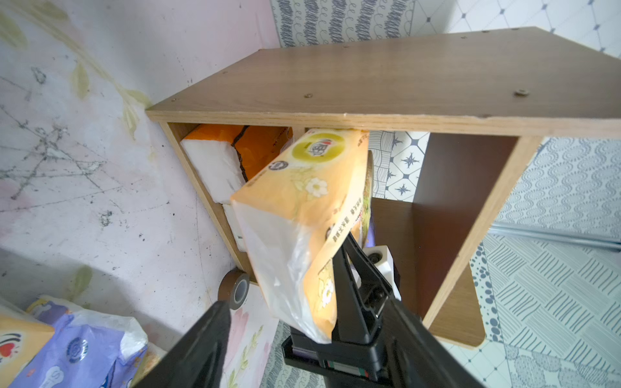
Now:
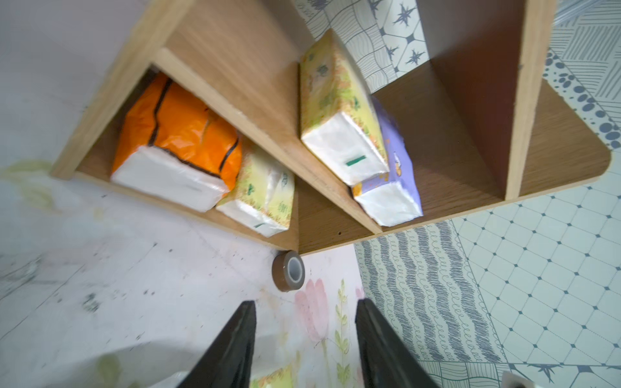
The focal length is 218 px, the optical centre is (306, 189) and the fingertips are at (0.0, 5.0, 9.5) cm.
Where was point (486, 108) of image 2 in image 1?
[432, 262]
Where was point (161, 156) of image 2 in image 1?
[230, 154]
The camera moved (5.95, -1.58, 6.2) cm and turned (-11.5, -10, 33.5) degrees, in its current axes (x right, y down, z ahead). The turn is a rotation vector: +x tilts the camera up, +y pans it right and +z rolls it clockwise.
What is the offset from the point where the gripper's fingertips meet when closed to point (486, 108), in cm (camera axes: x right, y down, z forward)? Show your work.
Same point in image 1: (432, 262)
Lens distortion: small, but non-square pixels can throw off triangulation
Depth ~ 18.9 cm
Right of the camera ~ 15.7 cm
Down from the camera ~ -6.6 cm
From the fingertips = (right, down, depth) - fingertips = (15.7, -6.6, 18.9) - (0.0, 5.0, 9.5) = (15.7, -11.6, 9.4) cm
Would the fingertips close on that exact spot? no
